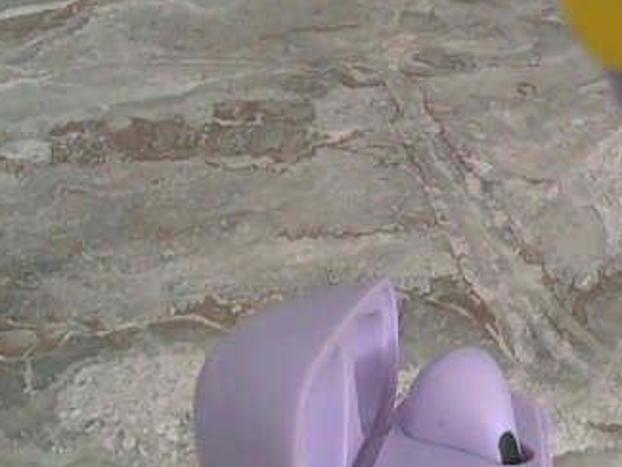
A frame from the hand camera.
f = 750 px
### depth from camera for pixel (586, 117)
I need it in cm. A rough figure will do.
43

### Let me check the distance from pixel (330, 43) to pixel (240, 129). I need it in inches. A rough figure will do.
4

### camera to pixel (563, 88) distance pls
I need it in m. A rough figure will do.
0.44

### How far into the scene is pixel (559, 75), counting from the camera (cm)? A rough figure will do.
45

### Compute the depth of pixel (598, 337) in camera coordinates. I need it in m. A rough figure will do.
0.31

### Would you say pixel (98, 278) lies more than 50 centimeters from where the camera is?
Nope

